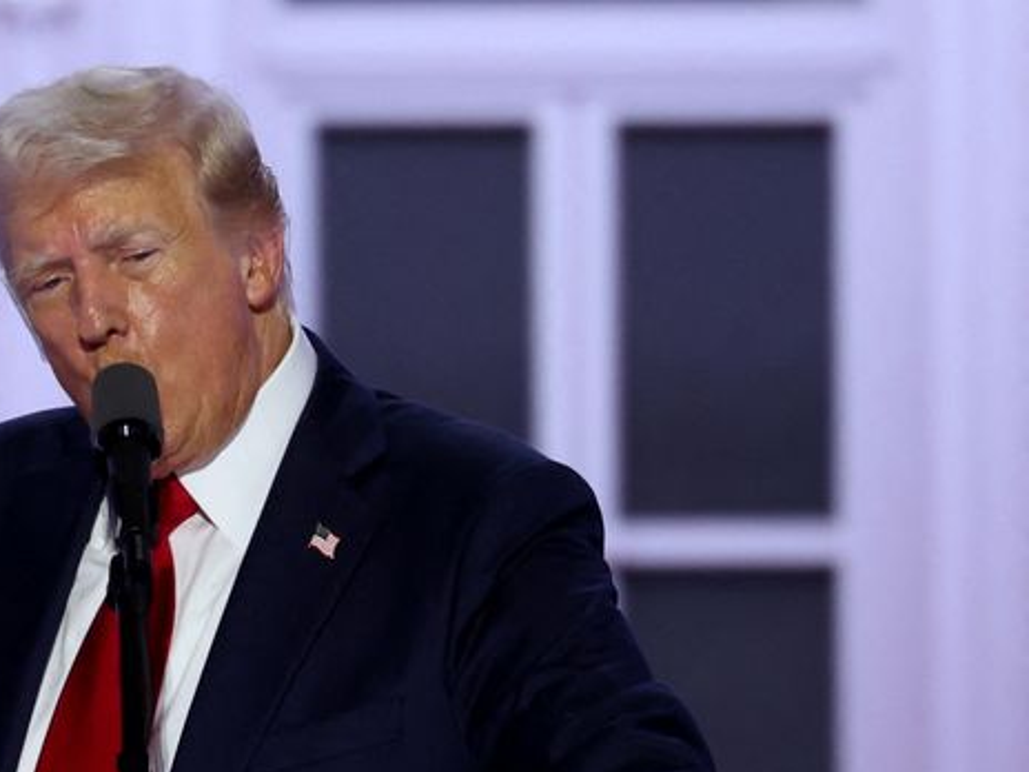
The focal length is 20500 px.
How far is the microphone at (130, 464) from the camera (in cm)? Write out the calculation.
Edges: (119, 363), (141, 535)
Physical size across the view ≈ 11.3 cm
Size in the image = sqrt((141 - 119)^2 + (535 - 363)^2) = 173 px
Distance = focal length * physical size / size in the image = 20500 * 11.3 / 173 = 1339.0 cm
